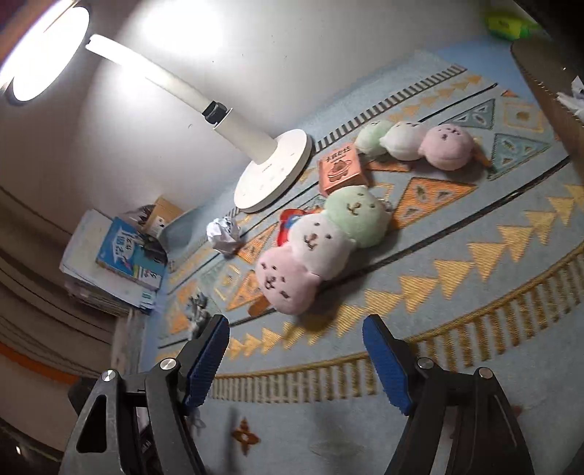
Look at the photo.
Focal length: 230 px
viewer distance to point column 343, row 243 - 148 mm
z offset point column 368, row 166 from point column 457, row 142 - 91 mm
farther from camera (point column 416, row 301 vs point column 218, row 116) - point column 218, row 116
